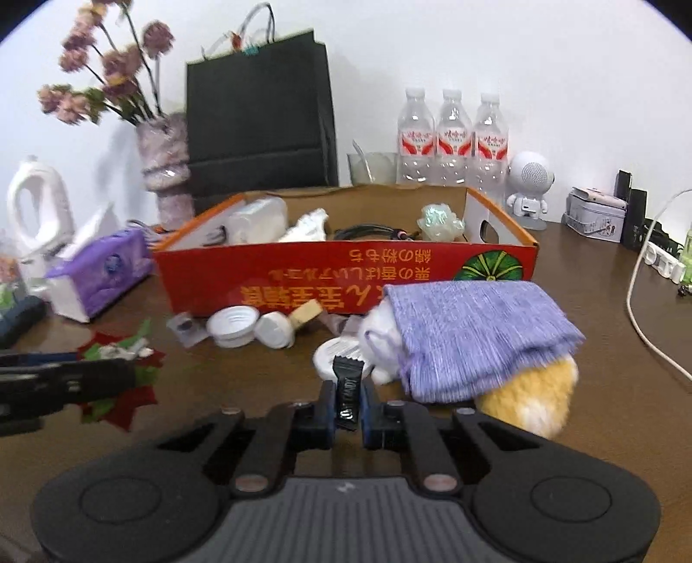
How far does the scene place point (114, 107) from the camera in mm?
410

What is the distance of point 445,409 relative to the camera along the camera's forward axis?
173 millimetres

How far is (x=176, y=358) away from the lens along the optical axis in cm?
23.3

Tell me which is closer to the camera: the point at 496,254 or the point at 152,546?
the point at 152,546

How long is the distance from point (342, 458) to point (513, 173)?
0.507m

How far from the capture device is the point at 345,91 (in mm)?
475

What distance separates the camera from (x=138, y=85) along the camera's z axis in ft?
1.216

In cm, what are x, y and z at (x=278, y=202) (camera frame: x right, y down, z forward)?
(-8.8, -14.1, 39.3)

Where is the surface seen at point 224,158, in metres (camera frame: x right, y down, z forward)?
(-0.206, -0.257, 0.468)

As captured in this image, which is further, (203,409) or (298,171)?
(298,171)

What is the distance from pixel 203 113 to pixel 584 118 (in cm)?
68.3

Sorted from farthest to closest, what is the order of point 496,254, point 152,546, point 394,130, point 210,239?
point 394,130, point 210,239, point 496,254, point 152,546

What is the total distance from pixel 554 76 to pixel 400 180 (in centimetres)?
37.2

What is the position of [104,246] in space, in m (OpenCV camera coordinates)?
(-0.295, -0.079, 0.303)

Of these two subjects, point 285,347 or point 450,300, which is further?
point 285,347

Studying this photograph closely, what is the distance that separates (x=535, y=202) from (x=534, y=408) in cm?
46.7

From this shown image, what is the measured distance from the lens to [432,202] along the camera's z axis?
411mm

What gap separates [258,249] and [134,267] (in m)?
0.237

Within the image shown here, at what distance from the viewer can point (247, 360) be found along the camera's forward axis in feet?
0.752

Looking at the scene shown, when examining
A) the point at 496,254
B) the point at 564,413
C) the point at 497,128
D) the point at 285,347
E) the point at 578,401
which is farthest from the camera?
the point at 497,128

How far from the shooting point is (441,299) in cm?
17.8

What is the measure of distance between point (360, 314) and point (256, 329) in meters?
0.083

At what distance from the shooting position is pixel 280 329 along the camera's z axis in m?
0.229
